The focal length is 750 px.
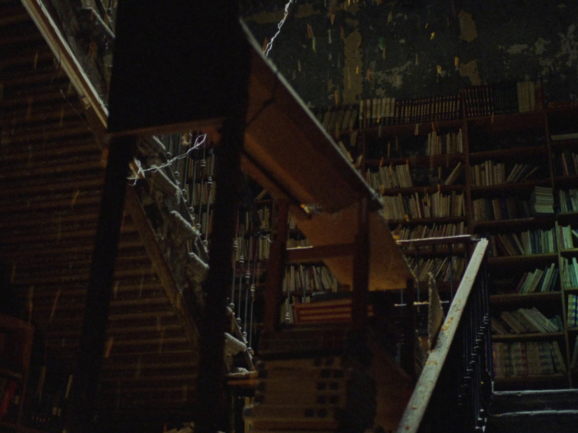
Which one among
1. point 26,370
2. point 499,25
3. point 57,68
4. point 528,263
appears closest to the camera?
point 57,68

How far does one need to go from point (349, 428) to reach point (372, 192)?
812mm

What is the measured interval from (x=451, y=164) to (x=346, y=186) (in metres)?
4.40

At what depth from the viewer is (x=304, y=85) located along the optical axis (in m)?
7.84

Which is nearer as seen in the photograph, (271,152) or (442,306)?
(271,152)

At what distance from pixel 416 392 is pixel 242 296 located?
3.90m

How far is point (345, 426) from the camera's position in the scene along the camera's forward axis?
2523 millimetres

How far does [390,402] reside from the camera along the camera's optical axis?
11.9 ft

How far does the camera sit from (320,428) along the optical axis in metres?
2.51

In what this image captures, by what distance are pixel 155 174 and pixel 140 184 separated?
0.09m

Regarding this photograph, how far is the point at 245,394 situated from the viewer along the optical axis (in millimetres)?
5123

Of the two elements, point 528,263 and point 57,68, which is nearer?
point 57,68

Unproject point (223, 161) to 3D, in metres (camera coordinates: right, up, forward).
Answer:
(-0.16, 0.14, 1.89)

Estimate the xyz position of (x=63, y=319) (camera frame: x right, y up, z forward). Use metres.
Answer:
(-1.40, -0.64, 4.62)

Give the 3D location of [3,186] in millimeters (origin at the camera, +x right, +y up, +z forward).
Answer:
(-1564, 162, 4098)

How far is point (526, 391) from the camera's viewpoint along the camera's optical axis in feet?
13.6

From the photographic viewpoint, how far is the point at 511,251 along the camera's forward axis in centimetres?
613

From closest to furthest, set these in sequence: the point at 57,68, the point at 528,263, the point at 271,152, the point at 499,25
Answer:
the point at 271,152 → the point at 57,68 → the point at 528,263 → the point at 499,25

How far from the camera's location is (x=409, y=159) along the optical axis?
22.1 ft

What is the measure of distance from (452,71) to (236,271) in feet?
9.44

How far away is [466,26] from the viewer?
24.3 feet

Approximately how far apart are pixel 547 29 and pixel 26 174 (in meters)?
5.25

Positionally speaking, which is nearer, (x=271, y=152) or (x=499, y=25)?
(x=271, y=152)
